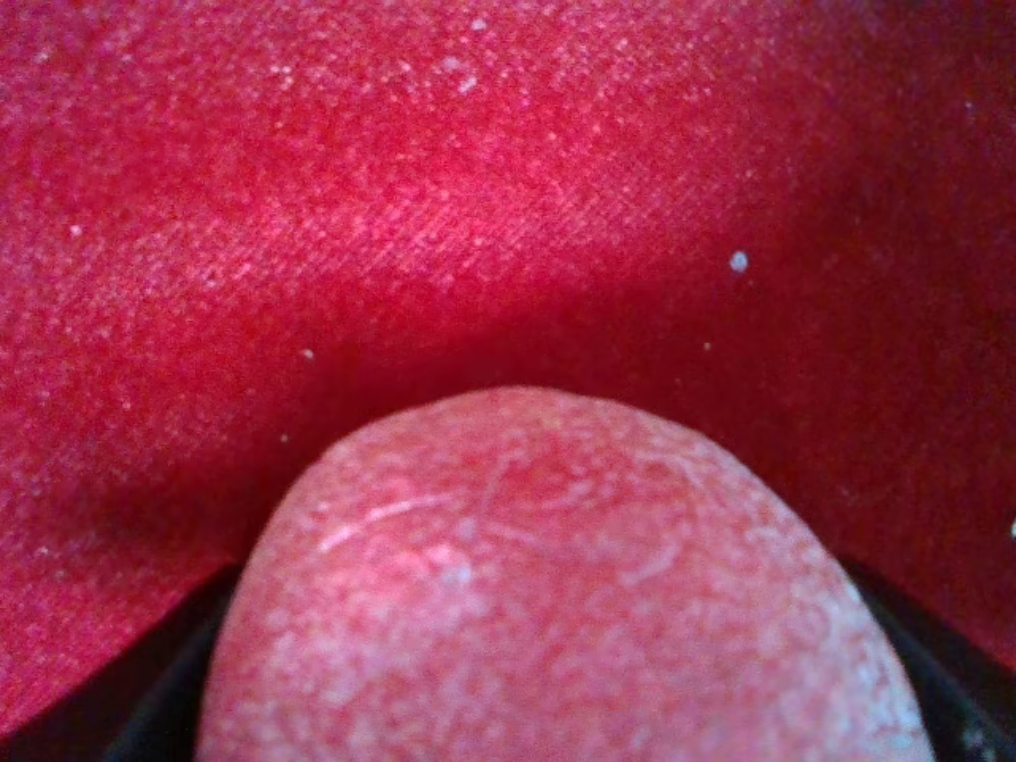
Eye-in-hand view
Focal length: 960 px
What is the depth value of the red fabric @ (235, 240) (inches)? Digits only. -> 4.3
